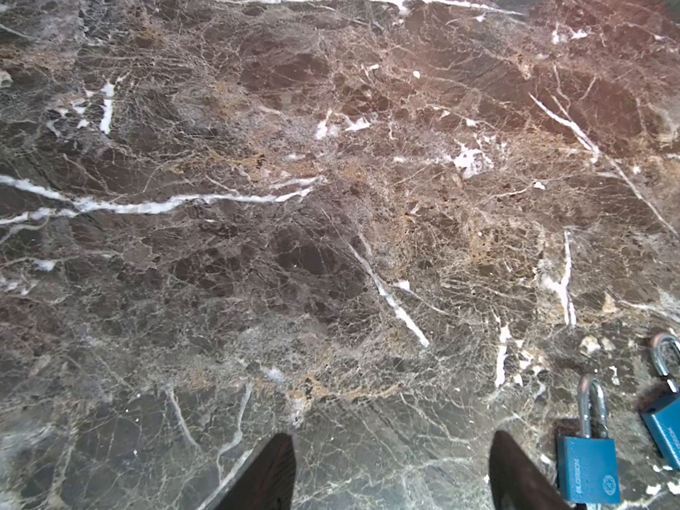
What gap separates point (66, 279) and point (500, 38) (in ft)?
1.25

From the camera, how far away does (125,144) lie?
260mm

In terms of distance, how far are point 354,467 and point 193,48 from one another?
0.31 metres

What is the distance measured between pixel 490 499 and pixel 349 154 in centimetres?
23.9

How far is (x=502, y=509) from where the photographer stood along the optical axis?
0.08 metres

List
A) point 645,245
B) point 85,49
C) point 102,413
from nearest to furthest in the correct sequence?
point 102,413 < point 645,245 < point 85,49

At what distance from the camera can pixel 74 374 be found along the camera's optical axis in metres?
0.22

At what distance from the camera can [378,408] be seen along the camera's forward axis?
0.22 m

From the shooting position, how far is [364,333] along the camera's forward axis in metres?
0.23

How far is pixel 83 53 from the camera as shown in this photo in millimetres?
279

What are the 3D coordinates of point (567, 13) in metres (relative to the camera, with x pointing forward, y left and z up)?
(0.319, -0.232, 0.230)

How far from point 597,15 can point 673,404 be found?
0.35m

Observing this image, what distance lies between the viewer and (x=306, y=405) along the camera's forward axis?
0.22 meters

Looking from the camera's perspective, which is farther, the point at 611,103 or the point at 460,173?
the point at 611,103

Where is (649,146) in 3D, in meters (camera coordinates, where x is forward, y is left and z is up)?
(0.280, -0.286, 0.094)

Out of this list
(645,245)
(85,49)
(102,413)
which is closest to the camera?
(102,413)

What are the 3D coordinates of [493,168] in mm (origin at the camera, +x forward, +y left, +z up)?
(266, -126, 66)

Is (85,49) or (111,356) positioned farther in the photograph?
(85,49)

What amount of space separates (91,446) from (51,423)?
25mm

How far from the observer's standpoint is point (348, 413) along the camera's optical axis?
0.706 ft

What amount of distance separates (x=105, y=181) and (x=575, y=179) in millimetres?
354

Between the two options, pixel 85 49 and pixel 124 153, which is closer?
pixel 124 153

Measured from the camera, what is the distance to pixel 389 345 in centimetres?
22.7
